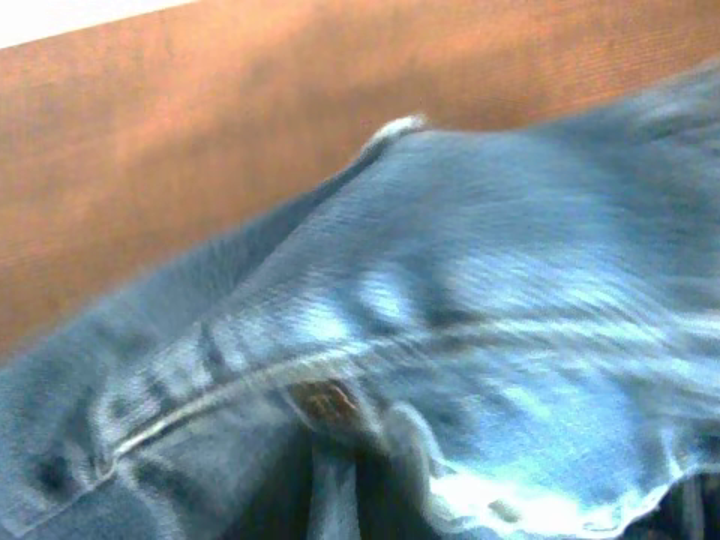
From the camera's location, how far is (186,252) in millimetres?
248

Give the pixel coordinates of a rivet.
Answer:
[329, 401]

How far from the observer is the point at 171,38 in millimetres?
287

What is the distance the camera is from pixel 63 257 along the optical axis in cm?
25.0

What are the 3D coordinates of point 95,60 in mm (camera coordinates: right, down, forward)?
(-161, -127, 284)

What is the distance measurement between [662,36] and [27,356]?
37.9cm

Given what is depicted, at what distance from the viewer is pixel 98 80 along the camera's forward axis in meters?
0.280

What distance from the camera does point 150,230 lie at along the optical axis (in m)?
0.253

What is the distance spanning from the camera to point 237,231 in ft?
0.820

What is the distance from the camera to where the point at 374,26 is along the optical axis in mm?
284

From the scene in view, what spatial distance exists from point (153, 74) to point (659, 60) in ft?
0.934

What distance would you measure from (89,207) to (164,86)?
83 millimetres

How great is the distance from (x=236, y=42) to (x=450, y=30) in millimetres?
126

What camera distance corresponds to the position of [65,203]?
259 millimetres

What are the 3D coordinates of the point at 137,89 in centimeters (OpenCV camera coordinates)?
(-13.1, -10.6, 27.7)
